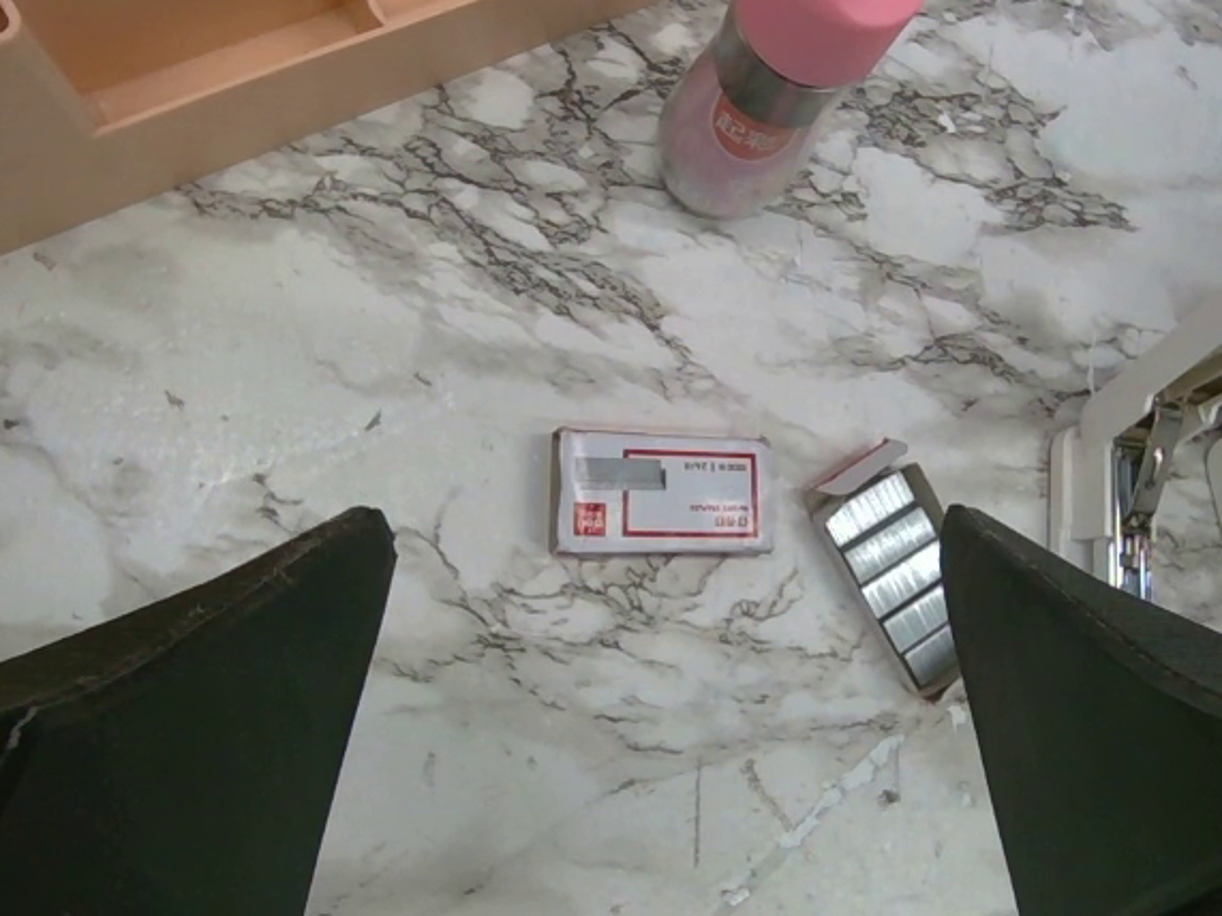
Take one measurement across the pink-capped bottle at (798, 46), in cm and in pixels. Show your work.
Physical span ≈ 3.7 cm
Endpoints: (730, 9), (860, 80)
Span in the image = sqrt((860 - 730)^2 + (80 - 9)^2) = 148 px
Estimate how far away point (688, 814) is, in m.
0.288
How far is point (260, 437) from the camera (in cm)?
27.2
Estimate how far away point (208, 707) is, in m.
0.093
